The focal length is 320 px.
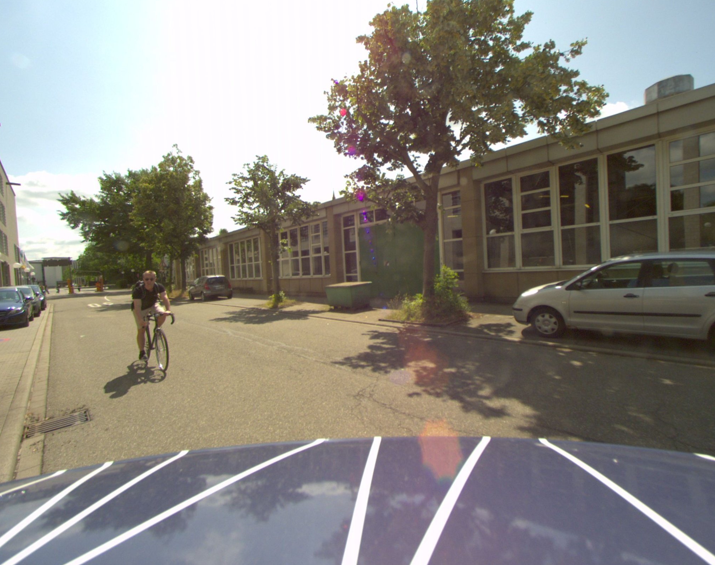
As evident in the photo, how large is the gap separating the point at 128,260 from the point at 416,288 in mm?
72196

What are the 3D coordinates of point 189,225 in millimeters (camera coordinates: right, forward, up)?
(-13041, 25992, 4459)

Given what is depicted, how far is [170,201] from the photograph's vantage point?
24.2 meters

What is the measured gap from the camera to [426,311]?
27.6ft

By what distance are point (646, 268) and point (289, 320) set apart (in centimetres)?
954

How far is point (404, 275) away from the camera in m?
13.6

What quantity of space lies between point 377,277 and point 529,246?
271 inches

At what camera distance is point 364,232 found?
600 inches

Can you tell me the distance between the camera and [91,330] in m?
11.8

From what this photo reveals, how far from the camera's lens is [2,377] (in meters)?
6.31

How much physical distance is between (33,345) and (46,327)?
5210 mm

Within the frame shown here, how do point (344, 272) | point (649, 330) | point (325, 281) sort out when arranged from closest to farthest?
point (649, 330) → point (344, 272) → point (325, 281)

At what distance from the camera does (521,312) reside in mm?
6044

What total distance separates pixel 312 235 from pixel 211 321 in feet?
27.2

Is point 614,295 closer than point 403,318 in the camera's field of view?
Yes

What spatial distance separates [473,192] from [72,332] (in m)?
14.3

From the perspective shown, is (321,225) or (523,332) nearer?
(523,332)

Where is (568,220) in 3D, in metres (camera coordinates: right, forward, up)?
(13.86, 20.09, 4.06)

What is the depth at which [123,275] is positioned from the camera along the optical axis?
81971mm

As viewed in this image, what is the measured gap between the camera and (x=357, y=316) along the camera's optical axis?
35.9 ft

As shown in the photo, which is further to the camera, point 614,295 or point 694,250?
point 694,250

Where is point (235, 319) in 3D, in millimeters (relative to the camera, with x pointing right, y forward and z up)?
(-4449, 12249, -1349)

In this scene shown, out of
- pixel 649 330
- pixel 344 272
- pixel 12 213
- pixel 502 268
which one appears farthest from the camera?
pixel 12 213
